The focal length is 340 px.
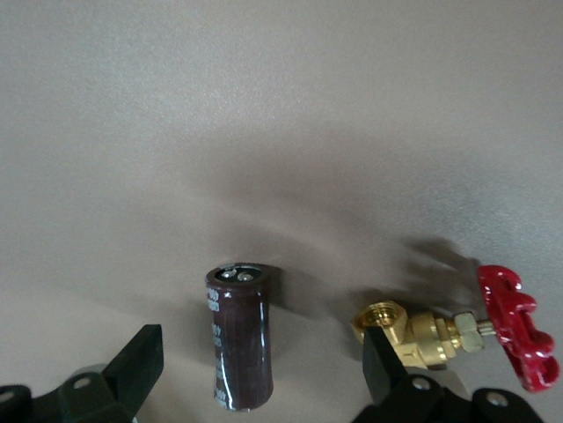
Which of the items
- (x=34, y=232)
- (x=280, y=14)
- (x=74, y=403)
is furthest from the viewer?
(x=34, y=232)

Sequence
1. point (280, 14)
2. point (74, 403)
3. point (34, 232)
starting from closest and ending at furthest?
1. point (74, 403)
2. point (280, 14)
3. point (34, 232)

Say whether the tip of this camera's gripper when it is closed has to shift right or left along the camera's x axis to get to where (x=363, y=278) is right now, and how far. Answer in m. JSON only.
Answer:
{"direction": "right", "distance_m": 0.050}

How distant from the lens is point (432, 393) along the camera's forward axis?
0.100 metres

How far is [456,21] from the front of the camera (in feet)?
0.477

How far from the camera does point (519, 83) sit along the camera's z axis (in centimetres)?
15.0

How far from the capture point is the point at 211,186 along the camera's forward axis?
163 mm

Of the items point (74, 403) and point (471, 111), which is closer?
point (74, 403)

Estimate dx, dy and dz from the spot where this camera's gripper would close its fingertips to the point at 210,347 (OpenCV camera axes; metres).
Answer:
(-0.029, 0.008, 0.017)

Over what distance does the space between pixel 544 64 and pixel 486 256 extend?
0.089m

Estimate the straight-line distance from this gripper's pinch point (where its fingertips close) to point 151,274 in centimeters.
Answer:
6.6

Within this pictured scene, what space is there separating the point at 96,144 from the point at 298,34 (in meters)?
0.106

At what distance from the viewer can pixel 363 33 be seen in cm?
14.7

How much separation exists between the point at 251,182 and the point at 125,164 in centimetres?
6.1

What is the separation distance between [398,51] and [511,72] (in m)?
0.051

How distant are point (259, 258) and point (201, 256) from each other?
0.029m

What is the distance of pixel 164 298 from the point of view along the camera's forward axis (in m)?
0.175

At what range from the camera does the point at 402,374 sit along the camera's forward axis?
113 millimetres

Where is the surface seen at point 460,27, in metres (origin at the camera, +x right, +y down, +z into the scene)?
(0.076, -0.081, 0.146)

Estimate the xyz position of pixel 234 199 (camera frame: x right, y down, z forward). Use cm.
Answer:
(-2.4, -0.8, 16.4)

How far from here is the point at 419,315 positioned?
15.8 cm

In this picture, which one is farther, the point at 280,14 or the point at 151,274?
the point at 151,274

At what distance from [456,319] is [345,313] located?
0.169 ft

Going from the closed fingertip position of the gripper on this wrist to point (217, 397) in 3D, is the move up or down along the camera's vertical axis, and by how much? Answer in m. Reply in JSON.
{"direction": "down", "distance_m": 0.024}

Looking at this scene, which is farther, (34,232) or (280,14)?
(34,232)

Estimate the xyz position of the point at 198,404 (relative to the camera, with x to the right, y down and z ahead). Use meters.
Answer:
(-0.048, 0.105, 0.188)

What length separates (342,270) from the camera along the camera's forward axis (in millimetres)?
170
